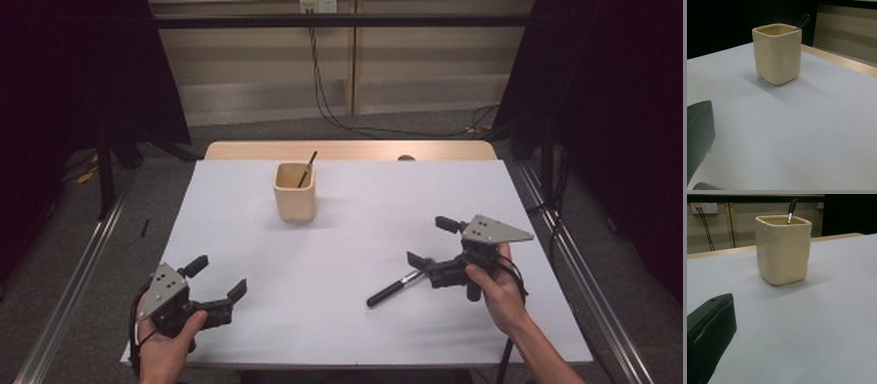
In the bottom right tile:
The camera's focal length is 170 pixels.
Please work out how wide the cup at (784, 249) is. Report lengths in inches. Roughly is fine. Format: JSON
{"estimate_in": 4}
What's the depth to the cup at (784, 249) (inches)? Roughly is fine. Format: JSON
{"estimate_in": 11}
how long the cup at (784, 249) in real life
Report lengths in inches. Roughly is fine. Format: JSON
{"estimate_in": 5}
